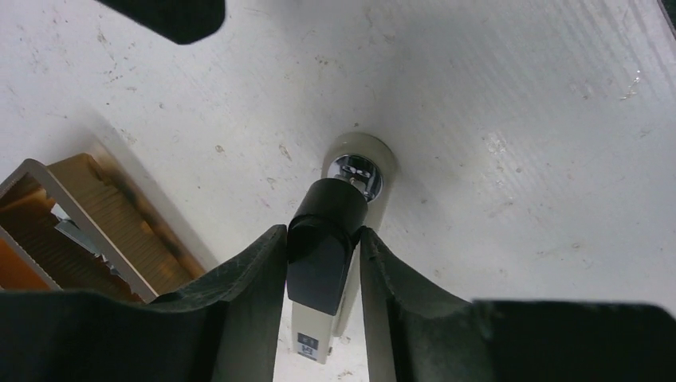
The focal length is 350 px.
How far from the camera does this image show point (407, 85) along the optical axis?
0.151 metres

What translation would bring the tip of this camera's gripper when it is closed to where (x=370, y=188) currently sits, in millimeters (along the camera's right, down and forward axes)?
(21, -20, 13)

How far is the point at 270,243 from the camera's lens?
0.386 ft

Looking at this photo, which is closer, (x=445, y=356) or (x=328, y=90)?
(x=445, y=356)

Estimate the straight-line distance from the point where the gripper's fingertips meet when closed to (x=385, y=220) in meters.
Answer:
0.051

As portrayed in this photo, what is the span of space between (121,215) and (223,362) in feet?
0.713

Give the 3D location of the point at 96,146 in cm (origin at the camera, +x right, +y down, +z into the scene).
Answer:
(-17.4, -3.6, 24.7)

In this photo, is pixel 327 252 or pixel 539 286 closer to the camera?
pixel 327 252

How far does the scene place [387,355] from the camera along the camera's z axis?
0.227 feet

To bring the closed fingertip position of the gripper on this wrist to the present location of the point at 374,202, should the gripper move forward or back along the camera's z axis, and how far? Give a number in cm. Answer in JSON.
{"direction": "forward", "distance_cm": 2.1}

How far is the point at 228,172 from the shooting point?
214 mm

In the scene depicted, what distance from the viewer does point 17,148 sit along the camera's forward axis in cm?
28.5

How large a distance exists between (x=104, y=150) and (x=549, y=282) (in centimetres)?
29.6

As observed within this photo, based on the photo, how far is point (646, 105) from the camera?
0.124m

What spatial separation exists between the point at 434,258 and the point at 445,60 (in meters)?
0.105

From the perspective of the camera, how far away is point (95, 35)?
0.196 m

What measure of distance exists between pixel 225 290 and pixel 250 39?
130mm

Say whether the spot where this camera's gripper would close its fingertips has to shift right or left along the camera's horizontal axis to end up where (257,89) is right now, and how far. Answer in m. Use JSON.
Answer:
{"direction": "left", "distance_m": 0.036}

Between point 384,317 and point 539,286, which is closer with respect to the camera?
point 384,317

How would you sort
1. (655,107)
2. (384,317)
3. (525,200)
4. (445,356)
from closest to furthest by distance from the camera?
(445,356)
(384,317)
(655,107)
(525,200)

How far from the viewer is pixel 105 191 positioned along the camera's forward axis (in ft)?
0.775

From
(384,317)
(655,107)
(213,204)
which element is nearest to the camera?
(384,317)

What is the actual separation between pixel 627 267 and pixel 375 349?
141mm

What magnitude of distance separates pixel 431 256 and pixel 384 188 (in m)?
0.053

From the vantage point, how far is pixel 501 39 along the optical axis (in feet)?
0.426

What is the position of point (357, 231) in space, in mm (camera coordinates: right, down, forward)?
(9, 15, 138)

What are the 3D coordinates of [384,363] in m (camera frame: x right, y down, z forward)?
(0.010, 0.036, 0.073)
